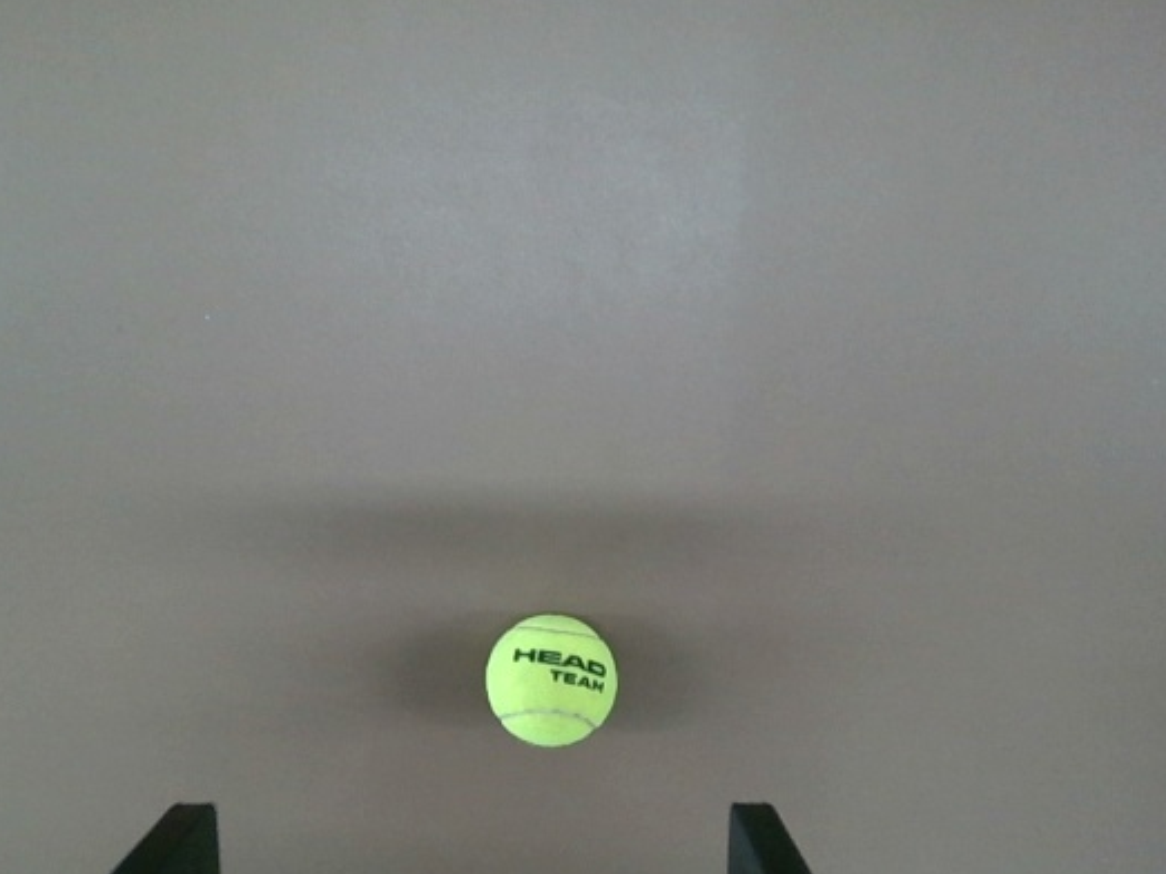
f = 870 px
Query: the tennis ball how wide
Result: I'd say 64 mm.
